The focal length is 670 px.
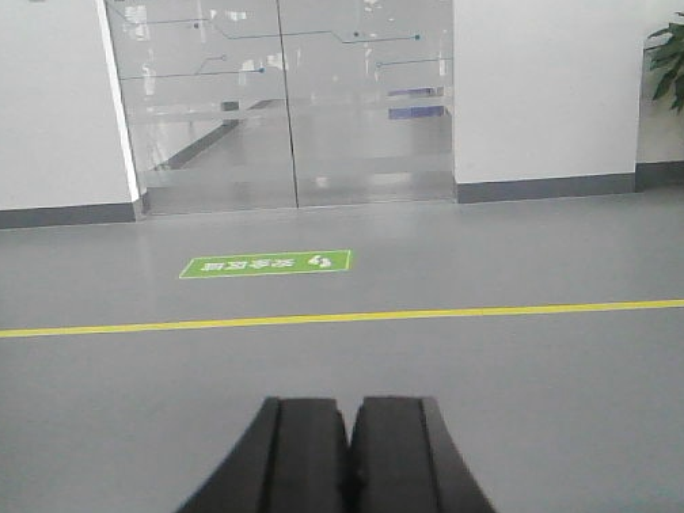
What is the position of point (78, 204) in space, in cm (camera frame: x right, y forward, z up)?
(-144.5, 367.4, 28.7)

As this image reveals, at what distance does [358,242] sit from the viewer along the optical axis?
3.079 metres

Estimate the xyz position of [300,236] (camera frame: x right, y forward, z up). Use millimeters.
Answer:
(-198, 3211, 94)

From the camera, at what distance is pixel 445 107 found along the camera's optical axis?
346.2 cm

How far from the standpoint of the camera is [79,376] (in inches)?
81.66

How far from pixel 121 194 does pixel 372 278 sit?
5.612 ft

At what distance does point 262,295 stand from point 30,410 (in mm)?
929

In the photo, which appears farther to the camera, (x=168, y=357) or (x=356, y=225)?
(x=356, y=225)

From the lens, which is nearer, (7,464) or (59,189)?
(7,464)

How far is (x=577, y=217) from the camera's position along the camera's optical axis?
124.64 inches

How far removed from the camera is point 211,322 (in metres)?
2.368

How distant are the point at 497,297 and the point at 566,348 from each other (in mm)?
412

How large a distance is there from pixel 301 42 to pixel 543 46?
1208 millimetres

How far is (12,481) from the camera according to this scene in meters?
1.611

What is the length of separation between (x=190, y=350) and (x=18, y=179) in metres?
2.073

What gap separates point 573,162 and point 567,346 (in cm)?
174.7

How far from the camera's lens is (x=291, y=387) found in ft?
6.272

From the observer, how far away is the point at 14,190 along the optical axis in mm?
3671

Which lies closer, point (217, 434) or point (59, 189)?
point (217, 434)

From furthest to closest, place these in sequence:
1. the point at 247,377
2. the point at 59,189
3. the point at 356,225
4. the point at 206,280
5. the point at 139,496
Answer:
the point at 59,189, the point at 356,225, the point at 206,280, the point at 247,377, the point at 139,496

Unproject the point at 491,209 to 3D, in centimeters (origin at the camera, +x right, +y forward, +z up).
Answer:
(76.0, 339.2, 23.7)

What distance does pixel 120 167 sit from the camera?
360.1 cm

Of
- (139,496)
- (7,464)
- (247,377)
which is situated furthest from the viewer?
(247,377)
